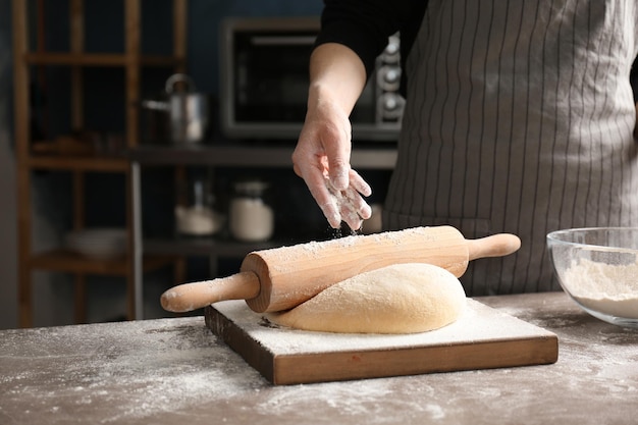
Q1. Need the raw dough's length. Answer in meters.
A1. 0.22 m.

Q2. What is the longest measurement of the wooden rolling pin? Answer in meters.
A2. 0.42 m.

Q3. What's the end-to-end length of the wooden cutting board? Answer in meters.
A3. 0.39 m.

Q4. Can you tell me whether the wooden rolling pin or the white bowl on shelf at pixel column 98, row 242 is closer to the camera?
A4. The wooden rolling pin.

